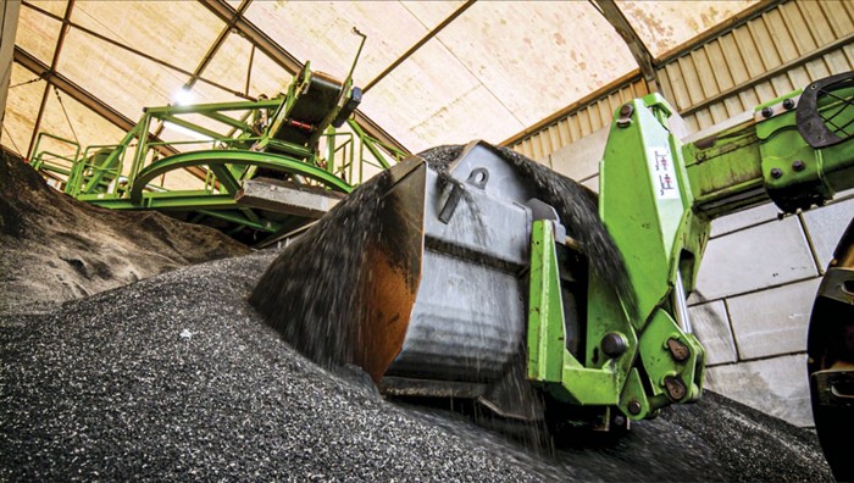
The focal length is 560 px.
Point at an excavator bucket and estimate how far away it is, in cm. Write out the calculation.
Pixel: (426, 273)
Edges: (283, 336), (594, 200)
Size in pixels = sqrt((594 - 283)^2 + (336 - 200)^2) = 339 px
Real size: about 198.5 cm
Distance = focal length * real size / size in pixels = 560 * 198.5 / 339 = 327.9 cm
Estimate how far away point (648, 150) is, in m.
3.328
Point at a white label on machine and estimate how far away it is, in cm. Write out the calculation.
Pixel: (663, 173)
Edges: (655, 146), (670, 199)
Size in pixels = sqrt((670 - 655)^2 + (199 - 146)^2) = 55 px
Real size: about 32.1 cm
Distance = focal length * real size / size in pixels = 560 * 32.1 / 55 = 326.8 cm
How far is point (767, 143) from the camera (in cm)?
316.7
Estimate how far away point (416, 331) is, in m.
3.061
